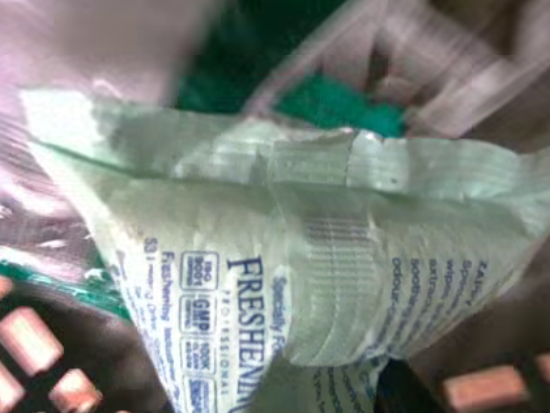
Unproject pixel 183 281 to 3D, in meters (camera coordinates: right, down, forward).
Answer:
(-0.015, 0.012, 0.071)

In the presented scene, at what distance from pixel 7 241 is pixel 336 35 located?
0.141 meters

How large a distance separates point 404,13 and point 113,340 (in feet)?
0.580

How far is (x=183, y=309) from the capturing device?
0.071 meters

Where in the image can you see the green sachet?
[318,233]

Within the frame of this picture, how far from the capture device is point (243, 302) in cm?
7.2

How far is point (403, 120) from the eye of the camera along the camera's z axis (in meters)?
0.138

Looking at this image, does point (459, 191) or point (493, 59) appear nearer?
point (459, 191)

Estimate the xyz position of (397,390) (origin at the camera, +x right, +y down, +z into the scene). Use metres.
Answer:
(0.021, 0.031, 0.070)

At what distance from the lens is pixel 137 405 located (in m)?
0.202

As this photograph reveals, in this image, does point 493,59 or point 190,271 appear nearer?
point 190,271

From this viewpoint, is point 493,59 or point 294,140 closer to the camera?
point 294,140

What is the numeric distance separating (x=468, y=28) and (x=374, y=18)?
0.094ft

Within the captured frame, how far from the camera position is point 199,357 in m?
0.071

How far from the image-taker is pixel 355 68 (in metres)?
0.134

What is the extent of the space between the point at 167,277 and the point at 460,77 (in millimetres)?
110

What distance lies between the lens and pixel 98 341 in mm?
194

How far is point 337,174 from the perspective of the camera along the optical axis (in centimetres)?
9.8
